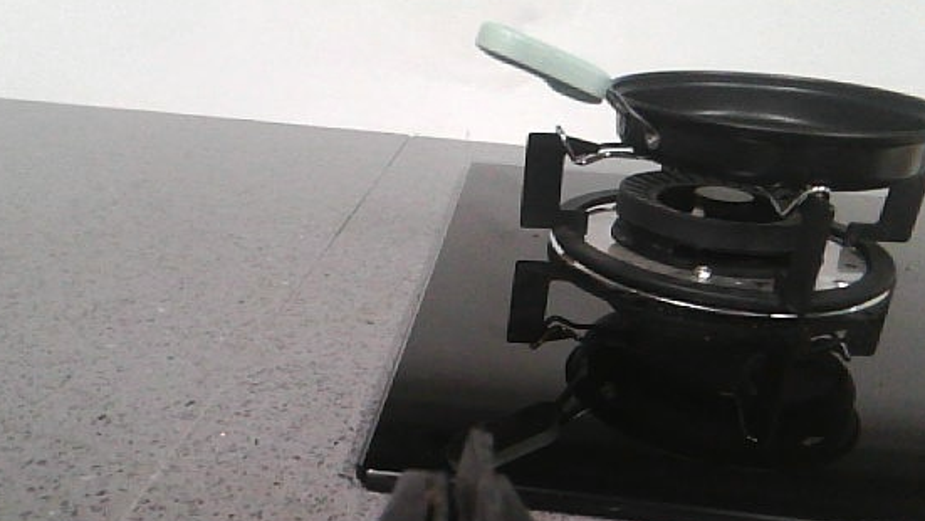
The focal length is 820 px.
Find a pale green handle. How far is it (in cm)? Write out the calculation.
Pixel: (574, 78)
Opposite edges: (479, 30), (605, 93)
Span in the image = √((605 − 479)² + (93 − 30)²) = 141 px
Physical span ≈ 6.4 cm
Depth = focal length × physical span / span in the image = 820 × 6.4 / 141 = 37.2 cm
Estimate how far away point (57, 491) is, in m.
0.24
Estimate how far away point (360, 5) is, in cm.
66.7
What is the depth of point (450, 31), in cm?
67.0
